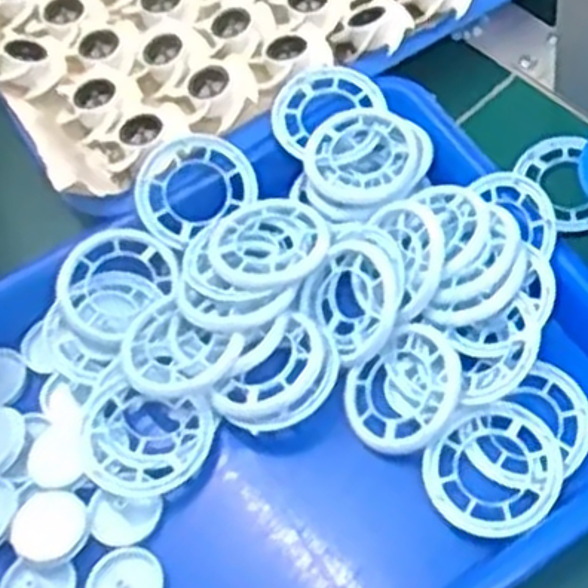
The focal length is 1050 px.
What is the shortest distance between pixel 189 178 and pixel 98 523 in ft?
0.537

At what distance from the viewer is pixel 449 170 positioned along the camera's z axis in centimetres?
51.8

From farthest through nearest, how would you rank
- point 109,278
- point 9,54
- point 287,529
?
point 9,54
point 109,278
point 287,529

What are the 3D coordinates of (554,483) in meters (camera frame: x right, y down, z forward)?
(0.110, 0.079, 0.448)

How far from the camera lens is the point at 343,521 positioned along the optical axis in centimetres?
46.6

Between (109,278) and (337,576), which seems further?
(109,278)

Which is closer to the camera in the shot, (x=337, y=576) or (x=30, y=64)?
(x=337, y=576)

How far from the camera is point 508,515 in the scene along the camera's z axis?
0.443 meters

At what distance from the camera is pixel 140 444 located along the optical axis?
0.488 meters

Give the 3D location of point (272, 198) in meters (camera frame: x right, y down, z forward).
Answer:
(-0.011, -0.048, 0.530)

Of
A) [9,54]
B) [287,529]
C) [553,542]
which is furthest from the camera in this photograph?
[9,54]

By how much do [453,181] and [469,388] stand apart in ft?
0.354

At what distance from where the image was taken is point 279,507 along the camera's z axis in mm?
475

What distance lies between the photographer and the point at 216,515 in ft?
1.576

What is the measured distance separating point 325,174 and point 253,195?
0.038 m

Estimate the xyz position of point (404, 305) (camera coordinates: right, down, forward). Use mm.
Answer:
(50, 5, 478)

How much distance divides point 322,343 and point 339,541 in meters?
0.086

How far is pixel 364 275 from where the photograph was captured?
1.634ft

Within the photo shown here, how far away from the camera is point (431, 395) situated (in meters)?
0.463

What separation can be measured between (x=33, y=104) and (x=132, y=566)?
0.249m

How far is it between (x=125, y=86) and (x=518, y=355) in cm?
25.4

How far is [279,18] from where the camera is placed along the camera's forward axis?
22.79 inches

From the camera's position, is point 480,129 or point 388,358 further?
point 480,129
